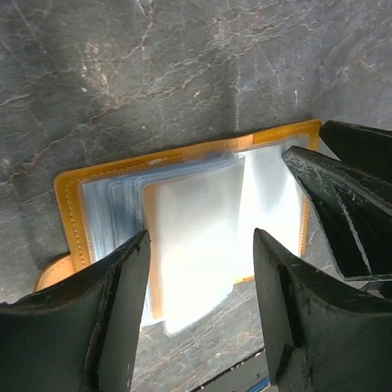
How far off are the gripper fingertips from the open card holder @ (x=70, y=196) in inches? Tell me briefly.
Straight-line range from the fingertips to the open card holder @ (x=70, y=196): 2.4 inches.
